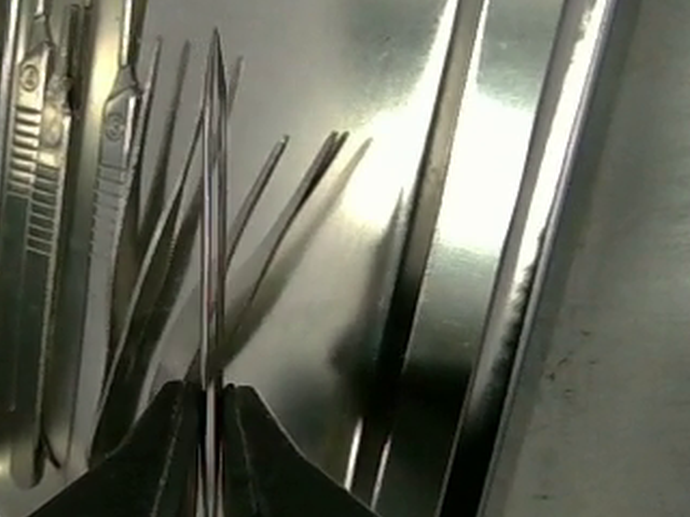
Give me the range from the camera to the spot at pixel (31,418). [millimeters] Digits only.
206

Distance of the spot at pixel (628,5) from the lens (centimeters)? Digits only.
13.3

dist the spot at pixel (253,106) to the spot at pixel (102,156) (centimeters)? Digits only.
4.2

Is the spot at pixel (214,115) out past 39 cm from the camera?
No.

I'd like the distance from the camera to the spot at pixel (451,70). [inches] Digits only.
5.7

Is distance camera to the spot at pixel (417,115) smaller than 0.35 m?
Yes.

